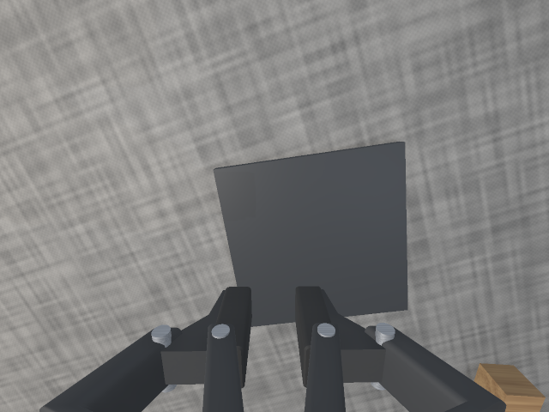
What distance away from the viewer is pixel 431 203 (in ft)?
0.55

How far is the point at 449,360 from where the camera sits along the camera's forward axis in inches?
7.82

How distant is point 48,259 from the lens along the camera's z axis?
18.4 centimetres

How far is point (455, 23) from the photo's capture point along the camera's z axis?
142 millimetres

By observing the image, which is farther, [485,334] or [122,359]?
[485,334]

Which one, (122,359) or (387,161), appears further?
(387,161)

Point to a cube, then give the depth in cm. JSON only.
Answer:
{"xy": [509, 387], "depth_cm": 18.0}

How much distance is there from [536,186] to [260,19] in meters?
0.19

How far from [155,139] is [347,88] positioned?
0.375 ft

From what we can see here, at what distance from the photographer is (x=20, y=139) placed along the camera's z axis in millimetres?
163

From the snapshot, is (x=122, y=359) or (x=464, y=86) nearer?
(x=122, y=359)

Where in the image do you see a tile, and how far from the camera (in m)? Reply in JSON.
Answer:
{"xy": [319, 230], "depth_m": 0.166}

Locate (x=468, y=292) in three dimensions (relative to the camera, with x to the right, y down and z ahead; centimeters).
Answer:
(13.1, 5.8, 18.3)

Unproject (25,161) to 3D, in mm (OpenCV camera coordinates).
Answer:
(-152, -27, 166)

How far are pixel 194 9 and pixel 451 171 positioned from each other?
6.69 inches

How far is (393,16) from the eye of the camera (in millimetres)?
141

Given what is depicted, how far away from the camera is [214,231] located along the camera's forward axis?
0.576 ft

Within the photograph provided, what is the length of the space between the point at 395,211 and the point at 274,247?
76mm

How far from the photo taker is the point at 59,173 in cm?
16.8
